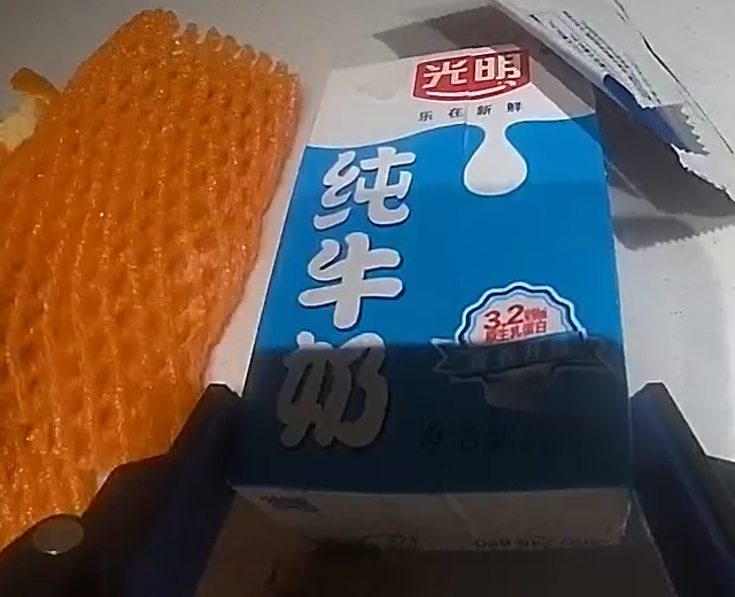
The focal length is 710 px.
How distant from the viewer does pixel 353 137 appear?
0.487ft

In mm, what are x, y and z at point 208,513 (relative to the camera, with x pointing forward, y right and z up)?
(102, -24, -33)

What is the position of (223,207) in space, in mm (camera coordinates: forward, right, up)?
(186, -39, 24)

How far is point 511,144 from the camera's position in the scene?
0.441 feet

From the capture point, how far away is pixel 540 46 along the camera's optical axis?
0.490ft

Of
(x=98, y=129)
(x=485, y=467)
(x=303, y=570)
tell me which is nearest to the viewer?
(x=485, y=467)

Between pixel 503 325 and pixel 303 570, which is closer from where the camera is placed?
pixel 503 325

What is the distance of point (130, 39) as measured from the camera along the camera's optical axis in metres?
0.197

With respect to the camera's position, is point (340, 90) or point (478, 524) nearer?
point (478, 524)

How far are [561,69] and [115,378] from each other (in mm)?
125

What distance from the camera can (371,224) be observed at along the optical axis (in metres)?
0.132

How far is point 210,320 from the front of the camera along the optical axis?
0.587 ft

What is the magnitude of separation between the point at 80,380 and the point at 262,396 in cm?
6.7

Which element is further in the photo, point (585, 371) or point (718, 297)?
point (718, 297)

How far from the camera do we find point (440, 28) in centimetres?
22.0

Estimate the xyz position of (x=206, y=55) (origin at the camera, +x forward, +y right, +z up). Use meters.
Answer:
(0.197, -0.049, 0.070)

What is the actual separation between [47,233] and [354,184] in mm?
89

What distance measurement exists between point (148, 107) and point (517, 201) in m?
0.114

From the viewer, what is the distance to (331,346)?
11.9 cm

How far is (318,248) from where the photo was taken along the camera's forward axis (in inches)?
5.22

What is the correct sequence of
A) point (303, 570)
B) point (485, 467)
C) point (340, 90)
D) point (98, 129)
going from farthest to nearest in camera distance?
point (98, 129), point (340, 90), point (303, 570), point (485, 467)

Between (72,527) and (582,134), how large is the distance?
0.112 m

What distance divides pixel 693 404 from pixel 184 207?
0.441ft
